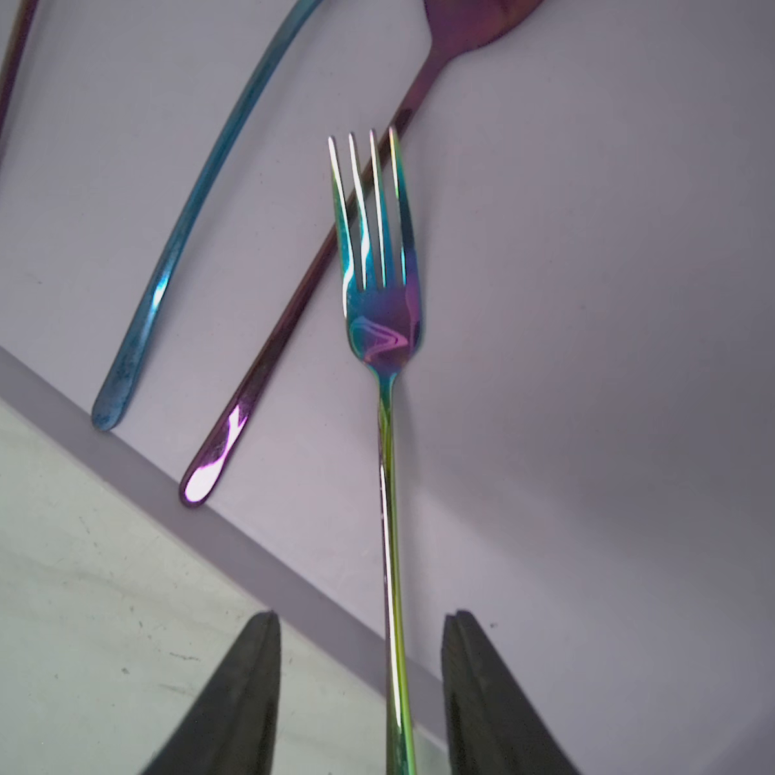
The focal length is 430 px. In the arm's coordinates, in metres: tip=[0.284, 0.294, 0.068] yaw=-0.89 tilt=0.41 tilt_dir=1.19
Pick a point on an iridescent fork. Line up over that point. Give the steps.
Iridescent fork: at (389, 470)
Where the gripper would land: (398, 541)
Gap right in the image ≈ -0.003 m
Gap up in the image ≈ 0.022 m
Image right, in the arm's axes = (cos(yaw), sin(yaw)) = (cos(-0.89), sin(-0.89)) = (0.629, -0.777)
Image up, in the arm's axes = (-sin(yaw), cos(yaw)) = (0.777, 0.629)
Move = gap right · image right + gap up · image up = -0.003 · (0.629, -0.777) + 0.022 · (0.777, 0.629) = (0.015, 0.016) m
Target = tip + move = (0.284, 0.294) + (0.015, 0.016) = (0.299, 0.310) m
Distance to move = √(0.015² + 0.016²) = 0.022 m
Lined up before moving (within 0.02 m)? 0.022 ≥ 0.02, so no
